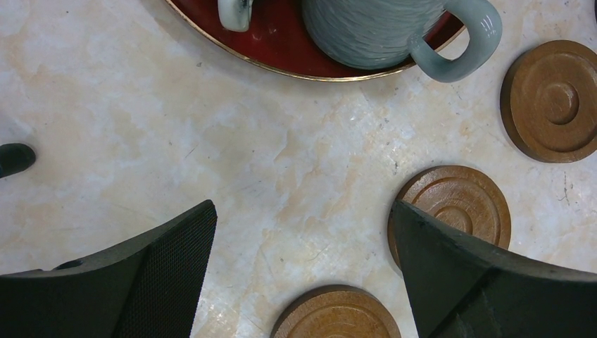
Say the depth of point (93, 298). Measure in cm.

approx. 6.1 centimeters

Give the depth of point (544, 236) relative to the camera. Measure in cm.

approx. 28.0 centimeters

In terms of distance to the camera, which is greater: point (204, 80) or point (489, 158)?

point (489, 158)

distance from camera to point (419, 322)? Measure in cm.

approx. 11.5 centimeters

How far off is point (529, 143) from whoever took this picture? Measure in cm.

approx. 26.5 centimeters

point (541, 245) further than 12 centimeters from cam

yes

I'd like to know the distance between point (204, 80) and point (544, 236). Measure in cm.

approx. 33.0 centimeters

